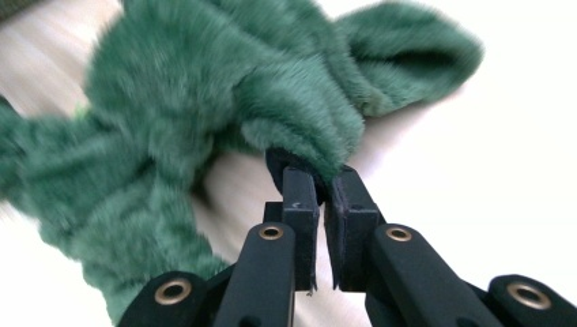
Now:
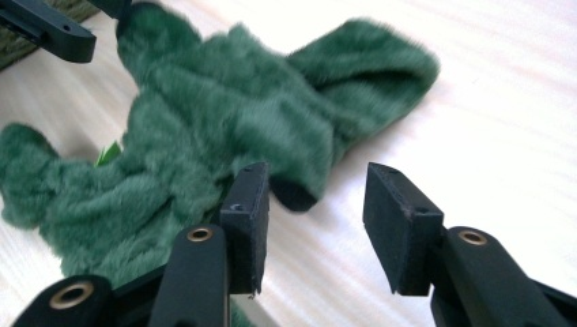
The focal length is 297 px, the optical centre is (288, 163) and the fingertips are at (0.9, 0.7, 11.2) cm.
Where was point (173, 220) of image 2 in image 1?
[160, 179]
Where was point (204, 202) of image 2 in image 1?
[194, 160]
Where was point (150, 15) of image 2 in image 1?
out of view
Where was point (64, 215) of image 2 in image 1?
[42, 170]
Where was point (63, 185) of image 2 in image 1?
[36, 142]
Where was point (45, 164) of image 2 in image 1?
[14, 123]
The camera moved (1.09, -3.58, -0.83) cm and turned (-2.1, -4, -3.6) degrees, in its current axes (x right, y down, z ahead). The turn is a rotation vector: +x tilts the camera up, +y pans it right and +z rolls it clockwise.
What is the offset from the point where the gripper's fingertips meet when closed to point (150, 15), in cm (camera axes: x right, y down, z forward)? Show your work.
Same point in image 1: out of view, so can't triangulate
Depth ≈ 17.9 cm
Right of the camera = (x − centre x) × depth / focal length = (150 − 288) × 17.9 / 297 = -8.3 cm
Down from the camera = (y − centre y) × depth / focal length = (15 − 163) × 17.9 / 297 = -8.9 cm
Offset = (right, down, depth) − fingertips = (-8.3, -8.9, 17.9) − (0.9, 0.7, 11.2) = (-9.2, -9.6, 6.7) cm
If I closed now, would that point be between the fingertips? no
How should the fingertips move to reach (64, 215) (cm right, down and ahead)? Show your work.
Same point in image 1: (42, 170)
Lens distortion: small
Without the rotation = (42, 170) rotated by (2.1, 4, 3.6) degrees = (75, 145)
Disparity in y = 145 − 215 = -70 px
Pixels from centre = 145 − 163 = -18 px
Depth = (focal length × move down − pixels from centre × move ahead) / disparity = (297 × (-3.58) − (-18) × (-0.83)) / (-70) = (-1063.26 − 14.94) / (-70) = -1078.2 / (-70) = 15.4 cm
Right of the camera = (x − centre x) × depth / focal length = (64 − 288) × 15.4 / 297 = -11.6 cm
Down from the camera = (y − centre y) × depth / focal length = (215 − 163) × 15.4 / 297 = 2.7 cm
Offset = (right, down, depth) − fingertips = (-11.6, 2.7, 15.4) − (0.9, 0.7, 11.2) = (-12.5, 2.0, 4.2) cm
If I closed now, would that point be between the fingertips? no
